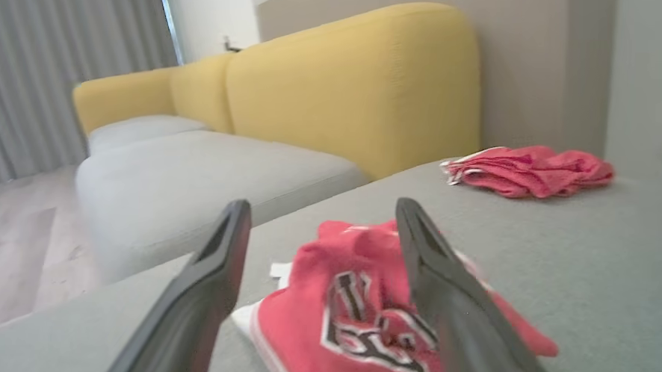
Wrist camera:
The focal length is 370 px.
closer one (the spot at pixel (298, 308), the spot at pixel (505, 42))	The spot at pixel (298, 308).
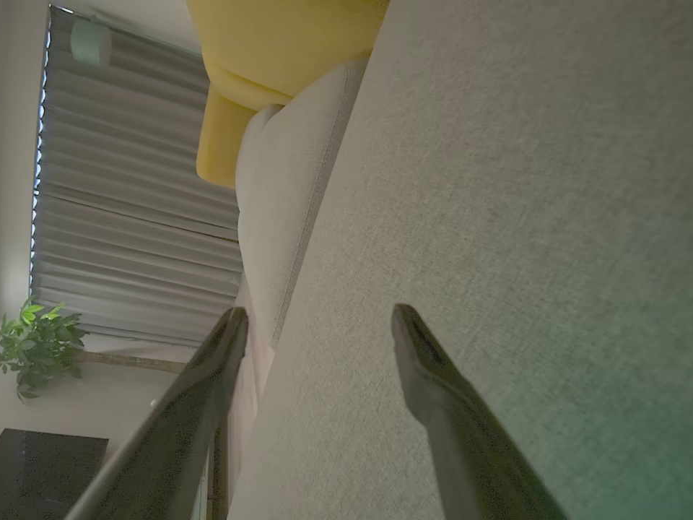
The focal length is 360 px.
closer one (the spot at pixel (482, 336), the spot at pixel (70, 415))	The spot at pixel (482, 336).
